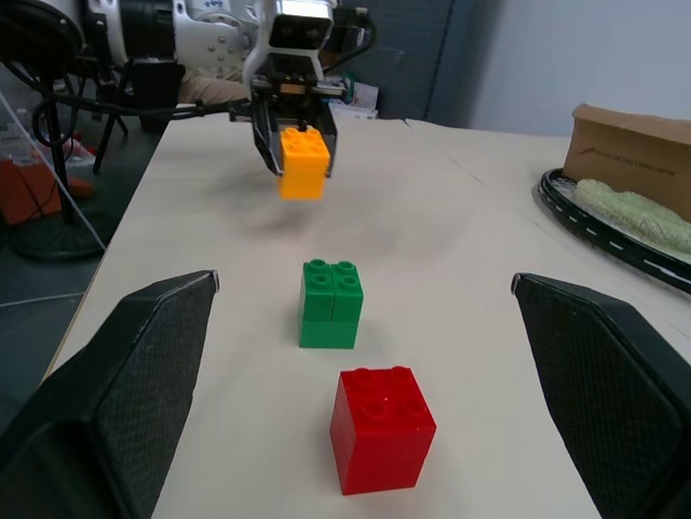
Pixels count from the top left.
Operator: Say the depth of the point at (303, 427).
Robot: Seen from the camera, the point at (303, 427) lies at a depth of 189 mm.
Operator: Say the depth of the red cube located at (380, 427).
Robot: Seen from the camera, the red cube located at (380, 427) lies at a depth of 150 mm.
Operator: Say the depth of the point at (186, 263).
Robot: Seen from the camera, the point at (186, 263) lies at a depth of 297 mm.
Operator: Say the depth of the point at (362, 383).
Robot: Seen from the camera, the point at (362, 383) lies at a depth of 162 mm.
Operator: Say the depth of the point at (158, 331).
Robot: Seen from the camera, the point at (158, 331) lies at a depth of 69 mm.
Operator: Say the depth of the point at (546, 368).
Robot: Seen from the camera, the point at (546, 368) lies at a depth of 85 mm.
